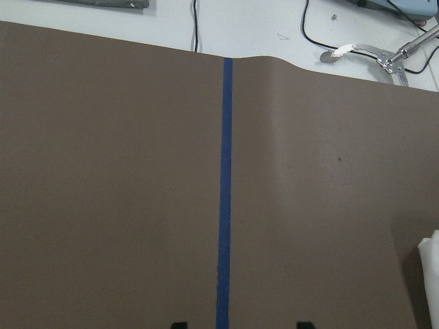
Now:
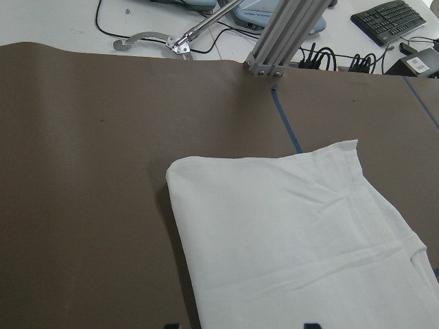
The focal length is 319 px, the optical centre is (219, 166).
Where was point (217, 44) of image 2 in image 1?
[431, 63]
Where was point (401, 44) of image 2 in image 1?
out of view
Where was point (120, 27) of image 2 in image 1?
[326, 35]
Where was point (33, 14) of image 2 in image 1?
[244, 15]
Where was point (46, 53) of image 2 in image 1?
[284, 70]
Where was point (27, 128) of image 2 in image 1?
[266, 157]
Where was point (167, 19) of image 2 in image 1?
[375, 28]
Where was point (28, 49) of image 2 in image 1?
[267, 63]
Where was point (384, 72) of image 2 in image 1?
out of view
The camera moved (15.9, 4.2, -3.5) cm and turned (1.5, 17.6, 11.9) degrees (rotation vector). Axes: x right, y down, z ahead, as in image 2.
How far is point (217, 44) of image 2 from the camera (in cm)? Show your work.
Match in image 1: (431, 63)
Lens distortion: small
Without the rotation = (431, 63) rotated by (-1.5, -17.6, -11.9) degrees = (290, 58)
Disparity in x = 290 - 217 = 73 px
Pixels from centre = 290 - 219 = 71 px
Depth = (focal length · move right - pixels from centre · move ahead) / disparity = (319 · 15.9 - 71 · (-3.5)) / 73 = (5072.1 - (-248.5)) / 73 = 5320.6 / 73 = 72.9 cm
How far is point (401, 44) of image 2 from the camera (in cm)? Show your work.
Match in image 1: out of view, so can't triangulate
Estimated depth ≈ 109.1 cm
